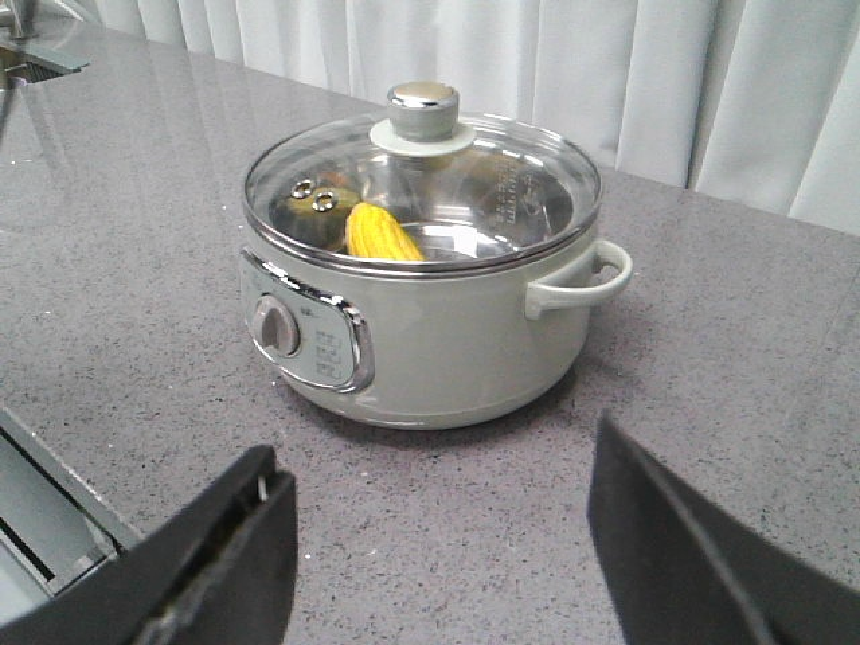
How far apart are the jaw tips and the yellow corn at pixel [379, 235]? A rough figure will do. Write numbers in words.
Thirty-seven centimetres
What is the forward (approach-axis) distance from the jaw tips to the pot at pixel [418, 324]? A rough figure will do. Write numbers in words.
Twenty-four centimetres
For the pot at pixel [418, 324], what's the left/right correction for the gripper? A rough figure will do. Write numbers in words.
One centimetre to the left
